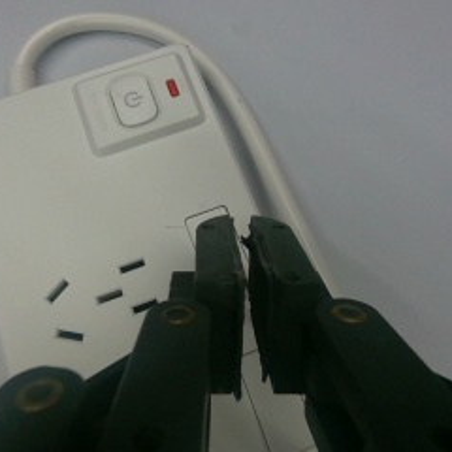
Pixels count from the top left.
Which horizontal direction in the frame leads the red switch light to the power strip?
Options: right | left

left

Vertical direction only, in the image: which way is the red switch light from the power strip, up or down?
Options: down | up

up

Relative to the button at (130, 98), is the power strip up or down in the image?
Options: down | up

down

Would moving the button left or right bring it to the horizontal centre of the image?
Options: left | right

right

Is the button thinner than 28 millimetres across?
Options: No | Yes

Yes

